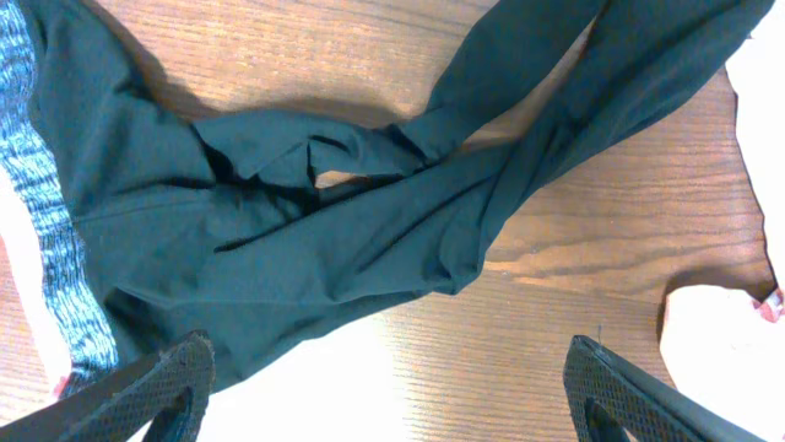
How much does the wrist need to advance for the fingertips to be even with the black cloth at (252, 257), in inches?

6.9 in

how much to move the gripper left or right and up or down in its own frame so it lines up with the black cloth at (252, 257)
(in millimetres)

left: 99 mm, down: 72 mm

